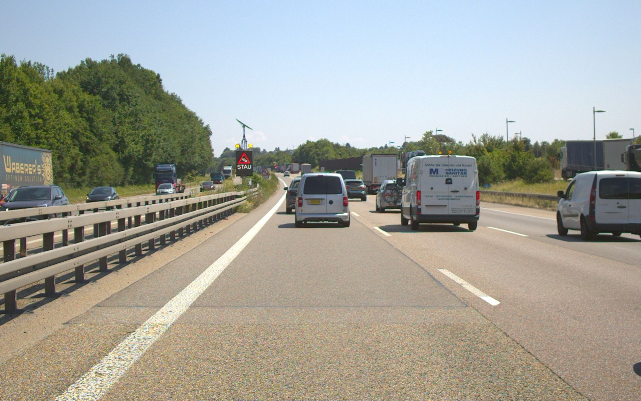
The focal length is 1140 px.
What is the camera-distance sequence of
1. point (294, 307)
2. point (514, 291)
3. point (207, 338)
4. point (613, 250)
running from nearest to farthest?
point (207, 338)
point (294, 307)
point (514, 291)
point (613, 250)

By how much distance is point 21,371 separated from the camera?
917 centimetres

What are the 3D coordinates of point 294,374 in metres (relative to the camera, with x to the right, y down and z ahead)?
(-0.19, 1.39, 9.00)

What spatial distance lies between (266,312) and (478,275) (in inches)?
241

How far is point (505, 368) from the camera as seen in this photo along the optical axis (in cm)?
945

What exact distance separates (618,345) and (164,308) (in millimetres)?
5430

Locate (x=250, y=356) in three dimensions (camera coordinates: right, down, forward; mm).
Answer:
(-598, 1387, 10026)

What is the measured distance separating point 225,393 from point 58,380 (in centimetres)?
141

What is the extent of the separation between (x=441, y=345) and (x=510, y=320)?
7.17ft

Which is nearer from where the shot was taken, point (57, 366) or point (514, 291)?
point (57, 366)

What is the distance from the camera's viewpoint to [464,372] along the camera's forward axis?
923 cm

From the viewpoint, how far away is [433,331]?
11.6 metres

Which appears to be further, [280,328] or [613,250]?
[613,250]

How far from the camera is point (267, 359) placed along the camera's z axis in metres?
9.82

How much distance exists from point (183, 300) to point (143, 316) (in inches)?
66.5

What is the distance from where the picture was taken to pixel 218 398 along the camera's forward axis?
26.7ft

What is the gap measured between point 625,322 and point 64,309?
21.3 feet

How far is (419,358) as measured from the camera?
1006 centimetres

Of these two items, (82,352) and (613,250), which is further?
(613,250)

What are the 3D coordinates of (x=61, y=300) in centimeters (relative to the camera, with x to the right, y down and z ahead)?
(-327, 132, 1460)

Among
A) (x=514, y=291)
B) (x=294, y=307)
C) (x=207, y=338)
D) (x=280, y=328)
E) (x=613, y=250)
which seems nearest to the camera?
(x=207, y=338)

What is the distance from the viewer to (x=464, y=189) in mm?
33222

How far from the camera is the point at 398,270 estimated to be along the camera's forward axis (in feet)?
62.9
